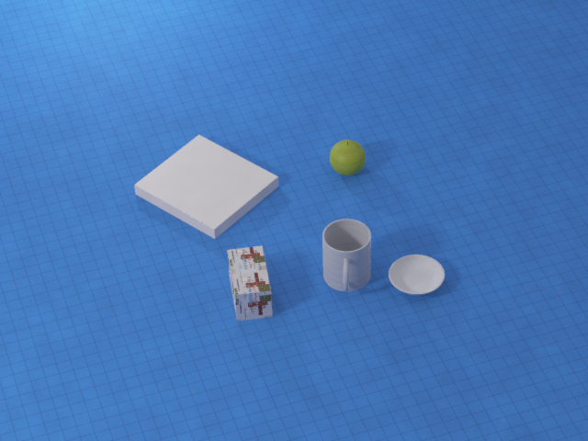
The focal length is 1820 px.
The depth of the bowl @ (416, 275) is 11 ft.
